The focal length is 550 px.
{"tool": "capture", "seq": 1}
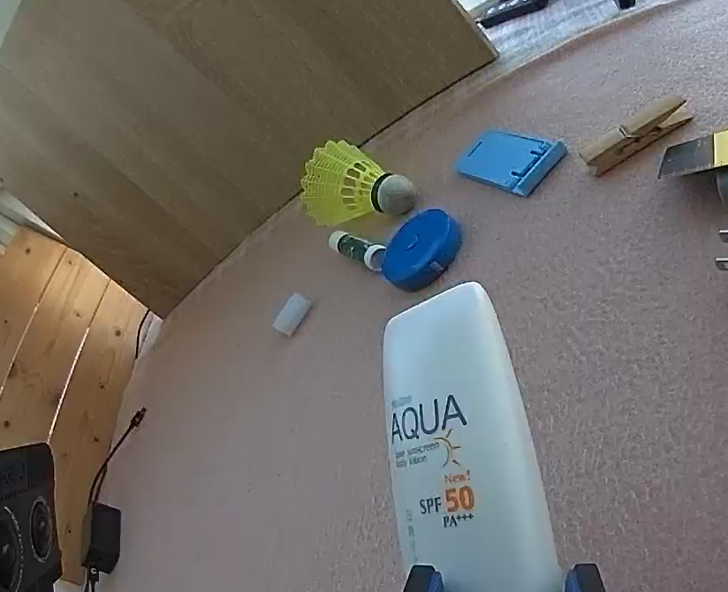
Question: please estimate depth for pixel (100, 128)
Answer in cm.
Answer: 54.1 centimetres

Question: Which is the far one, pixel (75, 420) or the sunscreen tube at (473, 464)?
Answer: Pixel (75, 420)

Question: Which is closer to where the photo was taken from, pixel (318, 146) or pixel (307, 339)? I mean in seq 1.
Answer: Pixel (307, 339)

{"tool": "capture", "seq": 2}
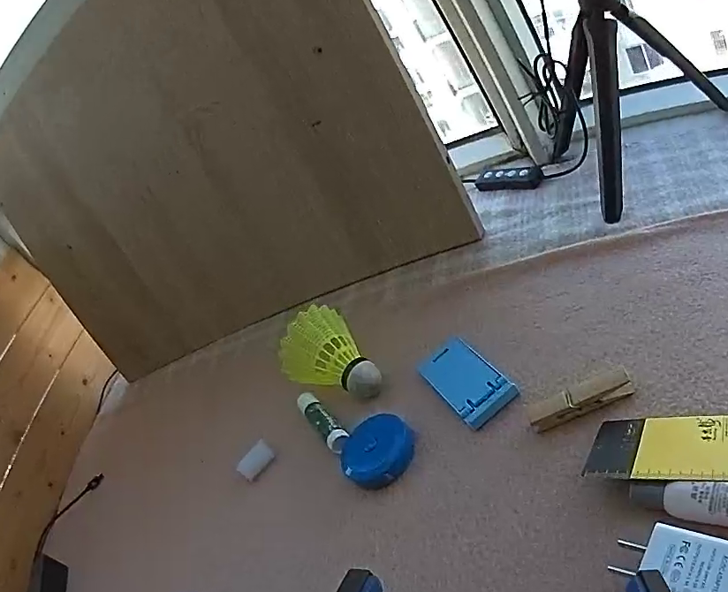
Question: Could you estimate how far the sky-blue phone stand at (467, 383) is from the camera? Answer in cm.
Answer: 33.2 centimetres

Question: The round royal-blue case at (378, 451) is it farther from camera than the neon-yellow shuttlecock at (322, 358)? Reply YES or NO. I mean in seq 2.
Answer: NO

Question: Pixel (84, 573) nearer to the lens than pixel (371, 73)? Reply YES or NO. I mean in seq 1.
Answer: NO

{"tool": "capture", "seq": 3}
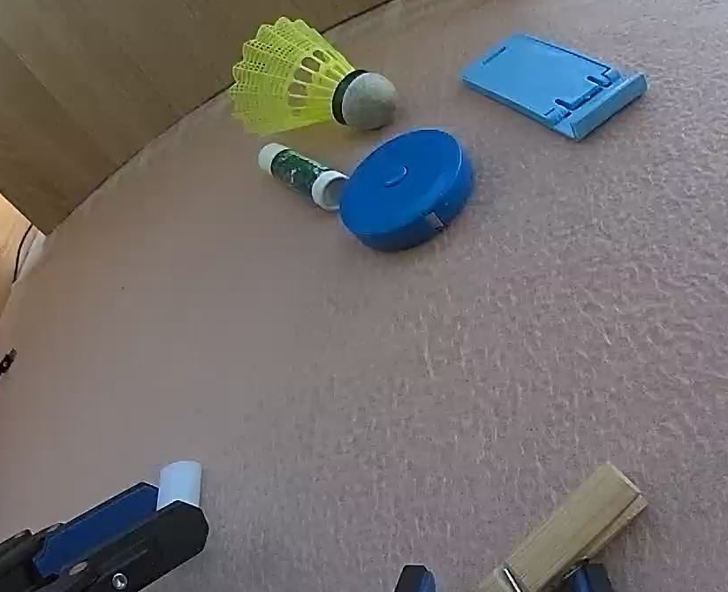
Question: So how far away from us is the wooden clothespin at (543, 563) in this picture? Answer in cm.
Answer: 10.5 centimetres

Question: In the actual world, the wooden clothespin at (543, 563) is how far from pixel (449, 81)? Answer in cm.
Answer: 20.3 centimetres

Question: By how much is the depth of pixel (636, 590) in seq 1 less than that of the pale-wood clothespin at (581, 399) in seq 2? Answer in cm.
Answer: 13.4 centimetres

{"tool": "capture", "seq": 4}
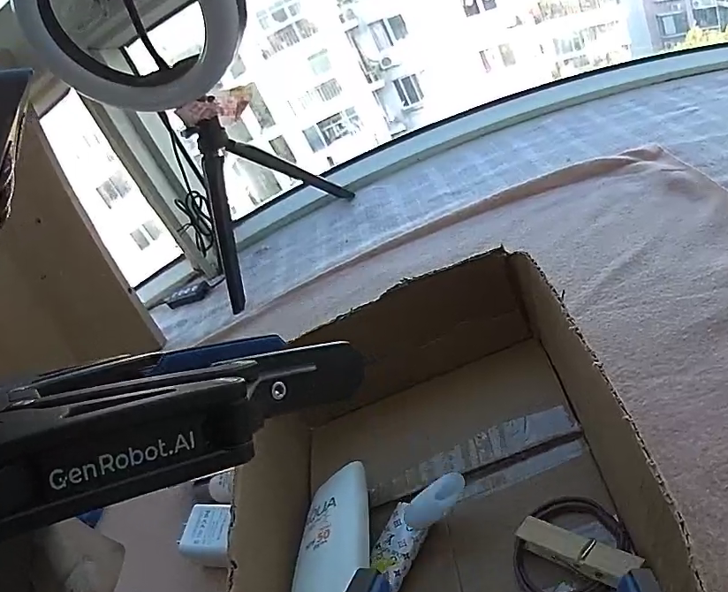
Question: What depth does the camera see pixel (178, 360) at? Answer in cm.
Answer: 19.0 centimetres

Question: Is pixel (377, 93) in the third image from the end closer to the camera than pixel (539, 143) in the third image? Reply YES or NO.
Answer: NO

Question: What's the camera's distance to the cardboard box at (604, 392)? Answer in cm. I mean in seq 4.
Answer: 19.0 centimetres

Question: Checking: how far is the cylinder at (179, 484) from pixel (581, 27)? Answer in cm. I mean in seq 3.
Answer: 24.8 centimetres

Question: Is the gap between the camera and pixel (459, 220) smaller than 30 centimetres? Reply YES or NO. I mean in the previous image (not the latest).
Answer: YES

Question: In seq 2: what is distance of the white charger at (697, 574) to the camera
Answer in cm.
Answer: 15.8 centimetres

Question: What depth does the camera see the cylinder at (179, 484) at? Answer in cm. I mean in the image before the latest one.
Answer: 19.2 centimetres

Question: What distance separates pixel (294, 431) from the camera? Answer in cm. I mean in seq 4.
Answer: 31.9 centimetres

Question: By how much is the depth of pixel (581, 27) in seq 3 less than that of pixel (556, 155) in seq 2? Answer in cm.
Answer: 27.9 centimetres

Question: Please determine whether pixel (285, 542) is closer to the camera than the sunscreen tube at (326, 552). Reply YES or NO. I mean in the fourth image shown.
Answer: NO

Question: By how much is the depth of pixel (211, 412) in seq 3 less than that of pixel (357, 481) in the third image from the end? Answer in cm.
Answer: 10.9 centimetres

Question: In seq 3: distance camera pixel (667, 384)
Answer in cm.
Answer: 11.6 centimetres

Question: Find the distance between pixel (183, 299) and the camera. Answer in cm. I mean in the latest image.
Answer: 65.0 centimetres

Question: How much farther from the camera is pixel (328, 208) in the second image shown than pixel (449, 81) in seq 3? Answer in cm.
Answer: 25.5 centimetres

